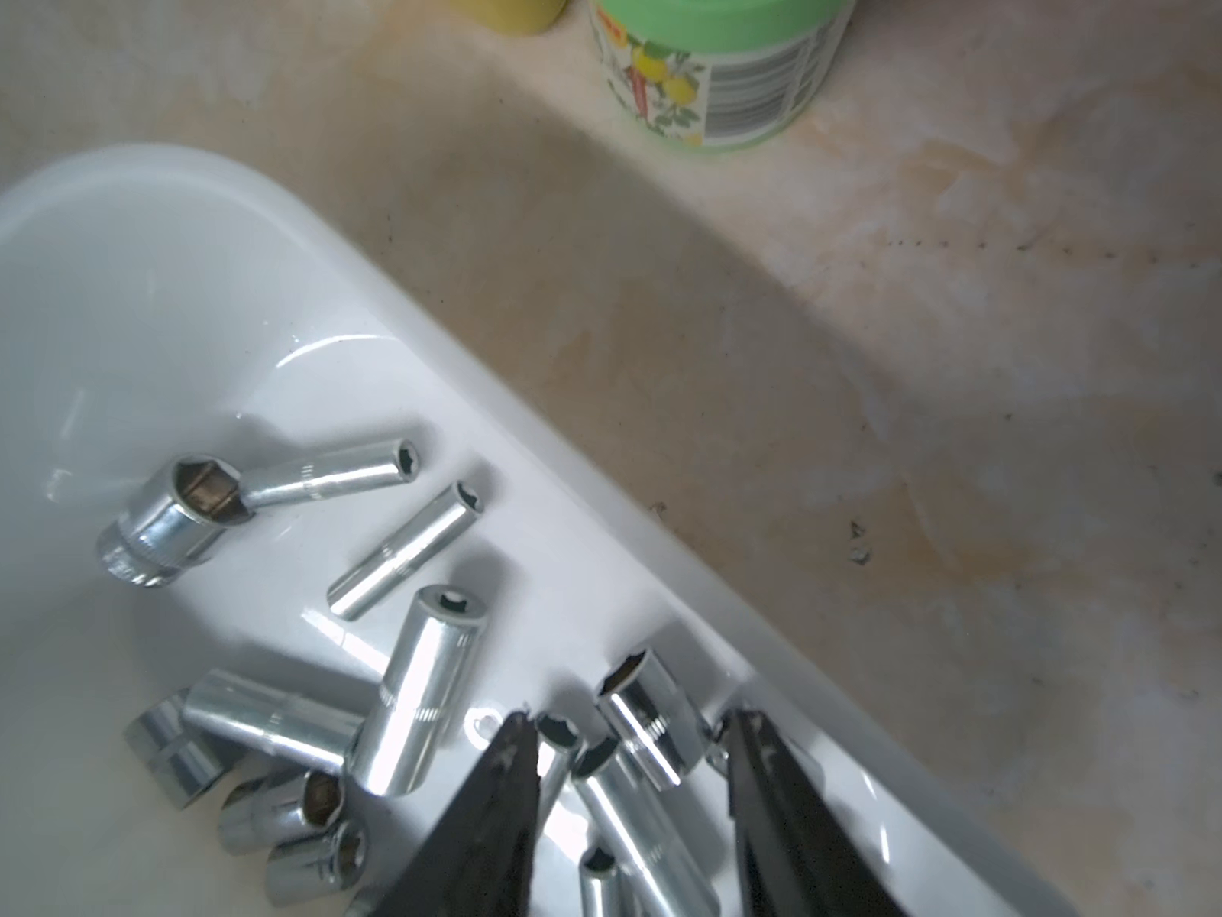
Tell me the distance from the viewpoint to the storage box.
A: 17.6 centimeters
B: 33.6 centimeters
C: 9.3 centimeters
C
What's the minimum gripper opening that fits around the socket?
2.0 centimeters
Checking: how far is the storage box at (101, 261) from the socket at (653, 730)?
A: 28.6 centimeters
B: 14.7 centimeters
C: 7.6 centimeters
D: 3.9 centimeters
B
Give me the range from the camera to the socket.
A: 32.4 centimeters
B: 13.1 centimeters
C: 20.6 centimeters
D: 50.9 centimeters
B
